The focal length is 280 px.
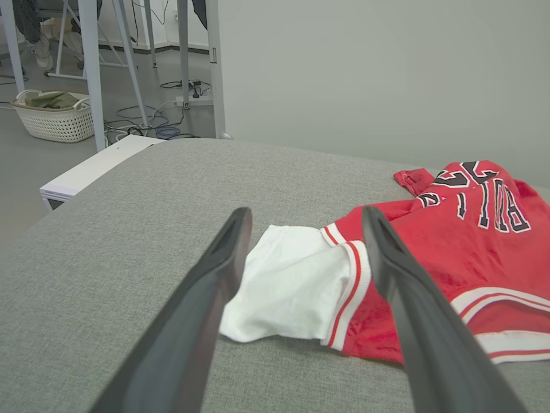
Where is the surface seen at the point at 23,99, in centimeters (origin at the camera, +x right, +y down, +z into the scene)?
(-104.1, -44.2, 116.9)

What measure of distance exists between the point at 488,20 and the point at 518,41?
0.070 meters

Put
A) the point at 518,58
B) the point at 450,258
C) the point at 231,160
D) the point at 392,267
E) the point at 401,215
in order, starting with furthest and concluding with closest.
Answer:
the point at 518,58 > the point at 231,160 > the point at 401,215 > the point at 450,258 > the point at 392,267

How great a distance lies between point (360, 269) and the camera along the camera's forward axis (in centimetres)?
18.9

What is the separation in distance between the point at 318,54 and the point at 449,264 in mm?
523

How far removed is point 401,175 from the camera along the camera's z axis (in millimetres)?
376

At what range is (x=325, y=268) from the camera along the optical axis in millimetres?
205

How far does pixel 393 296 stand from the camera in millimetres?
76

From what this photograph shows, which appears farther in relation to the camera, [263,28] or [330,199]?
[263,28]

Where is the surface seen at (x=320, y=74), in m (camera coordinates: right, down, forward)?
(0.101, -0.294, 0.608)

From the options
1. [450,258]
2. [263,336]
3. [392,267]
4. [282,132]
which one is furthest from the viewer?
[282,132]

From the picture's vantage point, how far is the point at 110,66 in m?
2.266

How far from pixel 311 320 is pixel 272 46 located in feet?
1.980

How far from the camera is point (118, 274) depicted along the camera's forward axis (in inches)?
9.77

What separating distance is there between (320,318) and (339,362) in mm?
46

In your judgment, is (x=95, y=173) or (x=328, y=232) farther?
(x=95, y=173)

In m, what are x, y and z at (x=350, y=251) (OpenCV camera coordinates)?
(0.054, 0.032, 0.198)

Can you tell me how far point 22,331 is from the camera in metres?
0.211

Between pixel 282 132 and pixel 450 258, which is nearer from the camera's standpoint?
pixel 450 258

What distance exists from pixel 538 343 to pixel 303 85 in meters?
0.599

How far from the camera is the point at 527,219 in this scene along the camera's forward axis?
0.921 ft

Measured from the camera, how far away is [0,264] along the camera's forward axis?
265 millimetres

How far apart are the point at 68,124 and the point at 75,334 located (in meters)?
1.235
